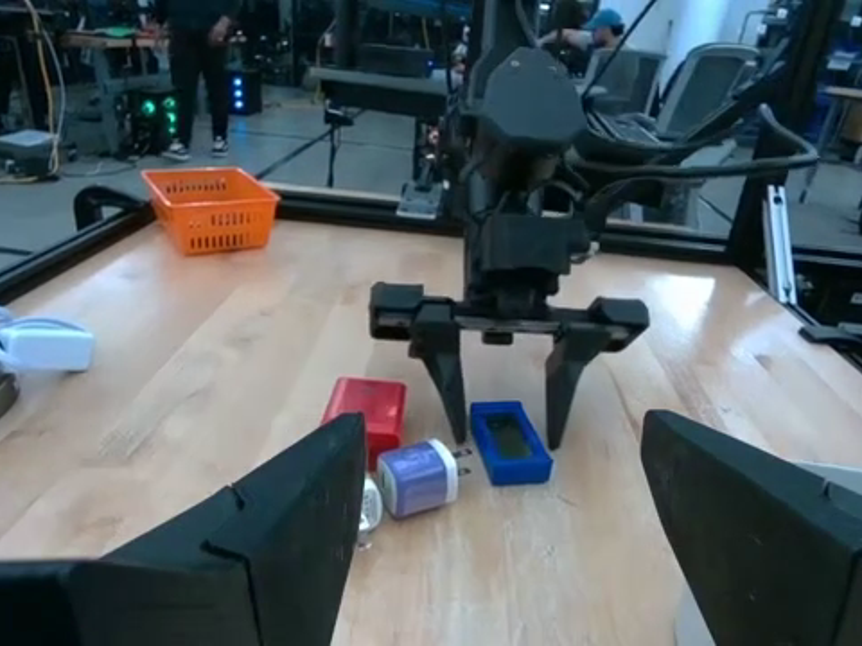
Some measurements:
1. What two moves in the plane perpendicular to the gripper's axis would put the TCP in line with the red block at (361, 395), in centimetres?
left 6.4 centimetres, then down 10.5 centimetres
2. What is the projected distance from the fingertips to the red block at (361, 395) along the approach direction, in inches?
8.8 inches
